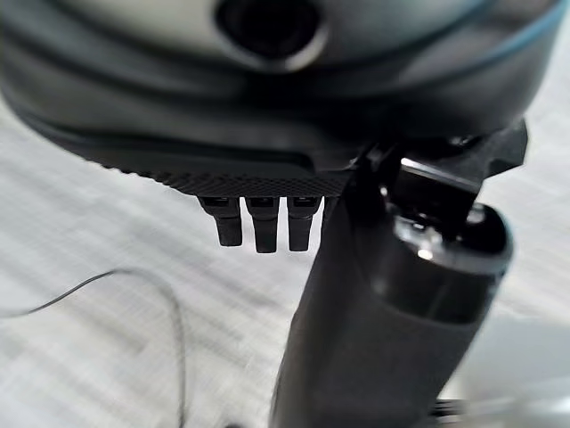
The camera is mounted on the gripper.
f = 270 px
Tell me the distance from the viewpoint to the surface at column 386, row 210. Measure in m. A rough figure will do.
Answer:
Somewhere near 0.06m.
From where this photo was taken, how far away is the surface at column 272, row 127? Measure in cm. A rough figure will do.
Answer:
Estimated at 6cm.
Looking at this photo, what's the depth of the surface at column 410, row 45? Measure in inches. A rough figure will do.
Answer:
2in.
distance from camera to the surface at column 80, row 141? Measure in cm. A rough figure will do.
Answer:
Around 6cm.
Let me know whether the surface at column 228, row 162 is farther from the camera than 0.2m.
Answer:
No
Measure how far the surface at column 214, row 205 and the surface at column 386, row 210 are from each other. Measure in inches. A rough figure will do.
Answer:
About 4in, straight-line.
